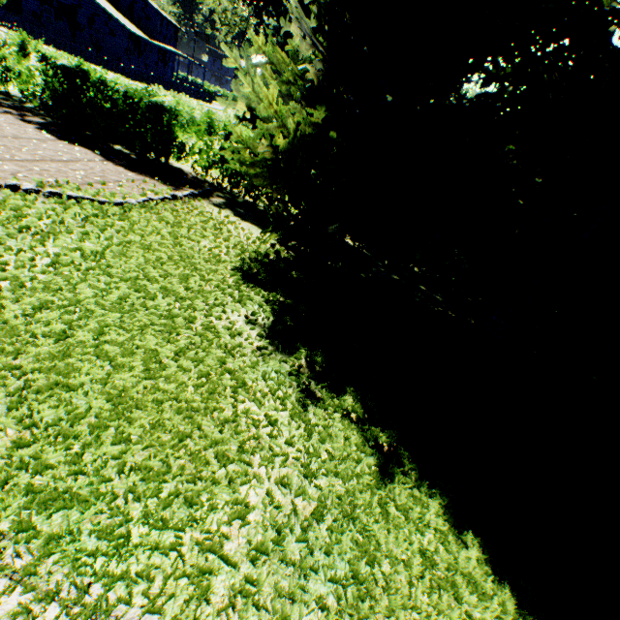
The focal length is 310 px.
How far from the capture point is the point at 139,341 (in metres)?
3.25

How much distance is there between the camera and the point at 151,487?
2.18 m

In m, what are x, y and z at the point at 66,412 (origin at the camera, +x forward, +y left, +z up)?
(2.46, 1.94, -0.81)

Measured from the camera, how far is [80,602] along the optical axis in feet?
5.48

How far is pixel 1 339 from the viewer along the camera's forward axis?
278cm

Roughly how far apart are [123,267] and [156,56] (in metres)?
58.8

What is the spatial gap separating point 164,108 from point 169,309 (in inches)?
312

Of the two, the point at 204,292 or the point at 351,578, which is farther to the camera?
the point at 204,292

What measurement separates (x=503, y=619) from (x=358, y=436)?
1643 millimetres

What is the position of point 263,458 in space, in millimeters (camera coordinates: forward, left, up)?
(2705, 410, -1298)

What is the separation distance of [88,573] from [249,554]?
36.1 inches

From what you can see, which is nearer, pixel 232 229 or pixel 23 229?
pixel 23 229

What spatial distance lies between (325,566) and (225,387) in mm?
1735

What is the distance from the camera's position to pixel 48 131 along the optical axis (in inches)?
336

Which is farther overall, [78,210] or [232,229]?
[232,229]

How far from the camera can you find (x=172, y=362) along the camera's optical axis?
3213mm

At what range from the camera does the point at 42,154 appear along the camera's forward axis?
695cm

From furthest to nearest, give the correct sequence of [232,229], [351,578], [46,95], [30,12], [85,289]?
1. [30,12]
2. [46,95]
3. [232,229]
4. [85,289]
5. [351,578]

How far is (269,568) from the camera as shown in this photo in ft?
6.90

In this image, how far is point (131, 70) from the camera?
30969 millimetres

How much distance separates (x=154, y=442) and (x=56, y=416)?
782 mm

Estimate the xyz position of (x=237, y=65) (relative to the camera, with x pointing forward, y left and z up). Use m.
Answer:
(4.42, 1.03, 3.49)

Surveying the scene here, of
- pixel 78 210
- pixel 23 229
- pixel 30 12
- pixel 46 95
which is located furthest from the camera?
pixel 30 12
